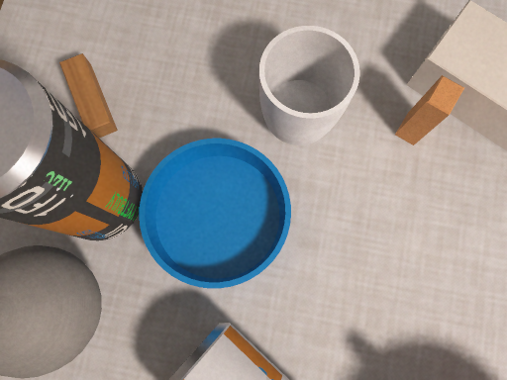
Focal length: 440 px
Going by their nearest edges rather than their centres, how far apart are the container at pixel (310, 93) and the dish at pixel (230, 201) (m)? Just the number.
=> 0.017
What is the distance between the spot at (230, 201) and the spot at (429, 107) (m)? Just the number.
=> 0.125
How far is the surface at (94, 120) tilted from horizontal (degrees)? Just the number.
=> 1
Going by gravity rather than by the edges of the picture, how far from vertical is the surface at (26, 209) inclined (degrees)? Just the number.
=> 0
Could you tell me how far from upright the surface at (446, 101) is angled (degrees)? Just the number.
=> 90
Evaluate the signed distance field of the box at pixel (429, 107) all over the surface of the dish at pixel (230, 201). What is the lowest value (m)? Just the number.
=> 0.082
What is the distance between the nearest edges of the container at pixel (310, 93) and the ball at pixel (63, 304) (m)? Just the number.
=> 0.130
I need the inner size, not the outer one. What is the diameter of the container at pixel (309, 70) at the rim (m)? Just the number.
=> 0.047
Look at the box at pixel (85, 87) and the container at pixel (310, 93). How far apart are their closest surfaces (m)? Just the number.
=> 0.093
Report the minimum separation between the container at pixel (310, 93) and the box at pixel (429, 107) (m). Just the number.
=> 0.037
